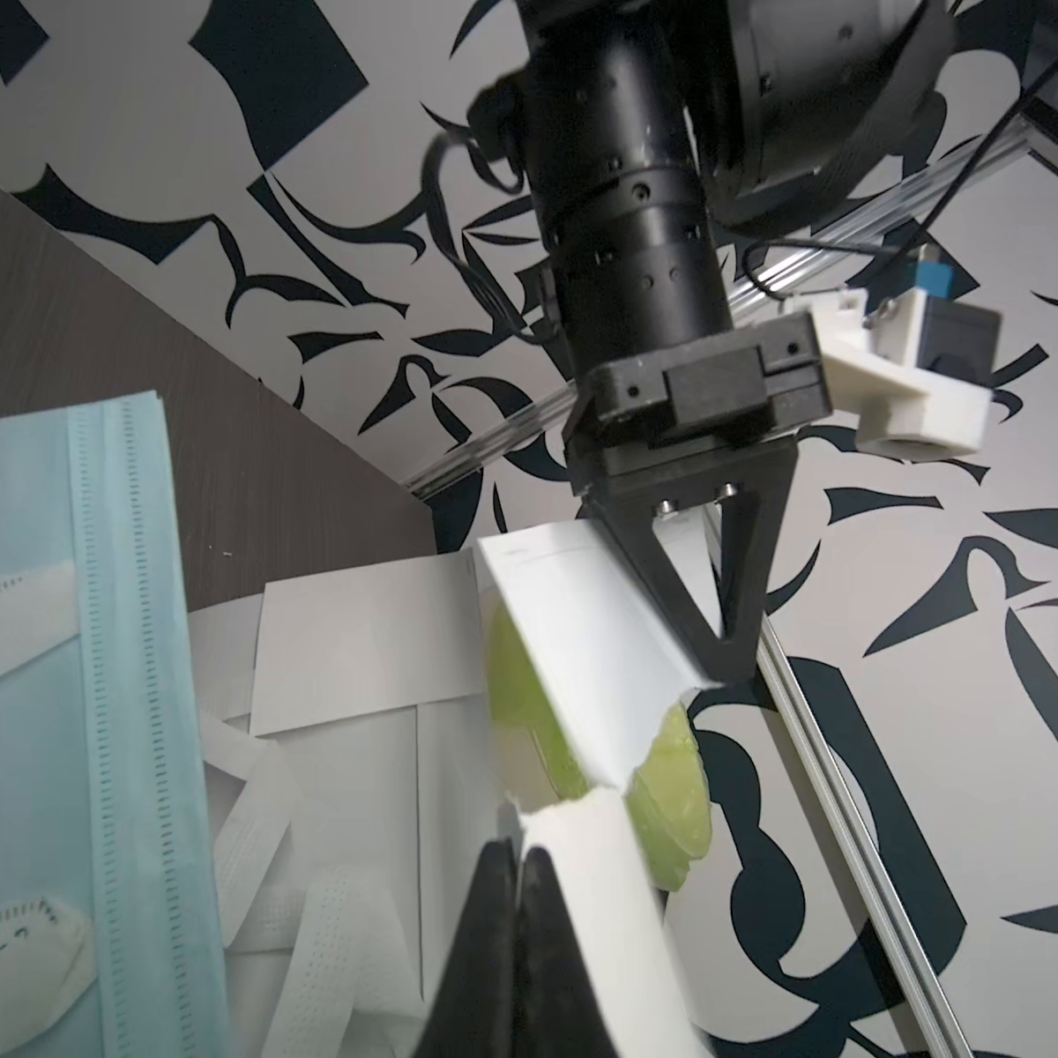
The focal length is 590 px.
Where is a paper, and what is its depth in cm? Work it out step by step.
Pixel: (369, 637)
Endpoints: (256, 660), (477, 622)
Size in the image = √((477 − 256)² + (660 − 622)²) = 224 px
True size ≈ 12.5 cm
Distance = focal length × true size / size in the image = 590 × 12.5 / 224 = 32.9 cm
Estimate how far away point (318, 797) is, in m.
0.292
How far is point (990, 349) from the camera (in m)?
0.185
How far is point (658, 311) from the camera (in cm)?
17.8
